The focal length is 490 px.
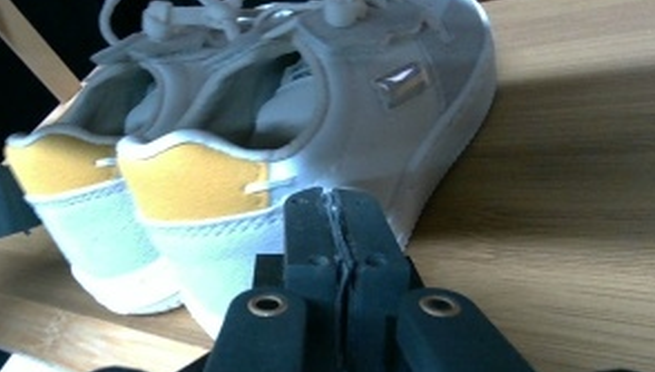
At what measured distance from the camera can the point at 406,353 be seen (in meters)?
0.070

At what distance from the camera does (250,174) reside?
0.097m

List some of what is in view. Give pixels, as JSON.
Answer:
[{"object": "sneakers", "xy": [259, 154]}]

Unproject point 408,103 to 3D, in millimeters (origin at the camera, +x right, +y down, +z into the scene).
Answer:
(21, -22, 133)

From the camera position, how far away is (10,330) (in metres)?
0.182

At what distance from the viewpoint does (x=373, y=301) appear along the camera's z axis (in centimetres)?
7.6

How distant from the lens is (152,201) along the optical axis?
0.107 metres

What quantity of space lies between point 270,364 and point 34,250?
0.692 feet

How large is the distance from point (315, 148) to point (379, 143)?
0.123ft

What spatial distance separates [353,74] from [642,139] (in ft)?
0.283

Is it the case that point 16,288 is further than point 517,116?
Yes

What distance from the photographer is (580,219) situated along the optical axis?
13.3 cm

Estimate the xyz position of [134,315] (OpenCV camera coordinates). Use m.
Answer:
(-0.067, 0.045, 0.162)

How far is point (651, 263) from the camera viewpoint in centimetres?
11.7

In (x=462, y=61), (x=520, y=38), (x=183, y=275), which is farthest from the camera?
(x=520, y=38)

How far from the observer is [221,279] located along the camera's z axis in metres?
0.096

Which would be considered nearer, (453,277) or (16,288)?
(453,277)
